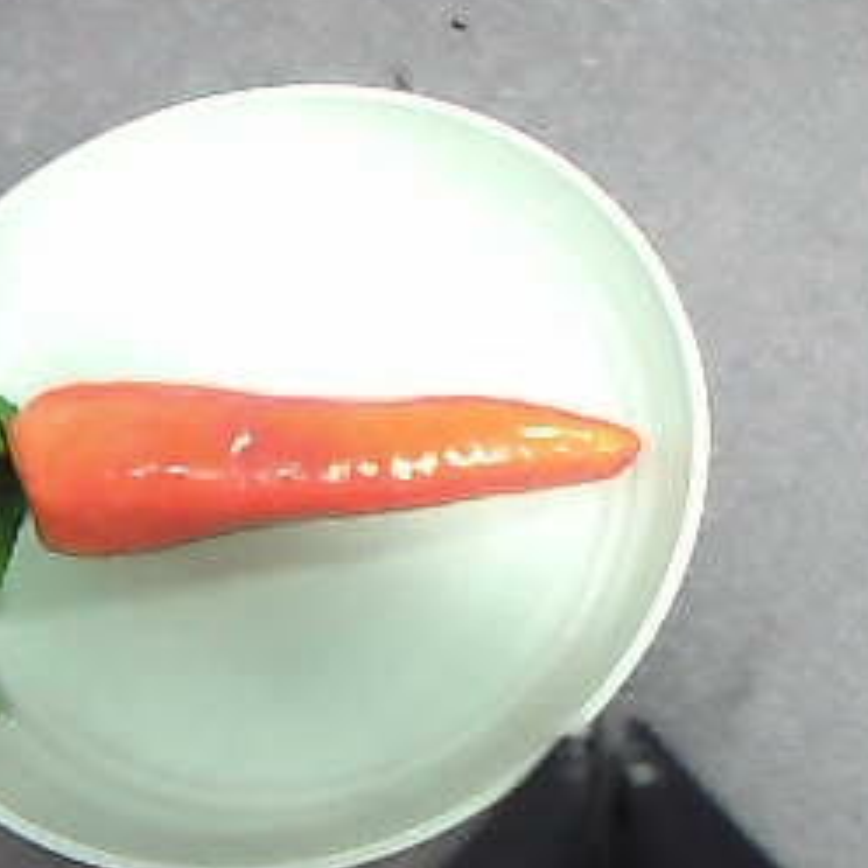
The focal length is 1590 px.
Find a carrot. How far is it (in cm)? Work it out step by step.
Pixel: (134, 467)
Edges: (15, 469), (624, 469)
Span in pixels = 624 - 15 = 609 px
True span ≈ 13.9 cm
Distance = focal length × true span / span in pixels = 1590 × 13.9 / 609 = 36.3 cm
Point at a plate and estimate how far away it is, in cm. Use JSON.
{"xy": [257, 705], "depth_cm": 36.5}
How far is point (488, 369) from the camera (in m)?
0.39
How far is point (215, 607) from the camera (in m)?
0.38
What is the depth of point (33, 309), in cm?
40.5
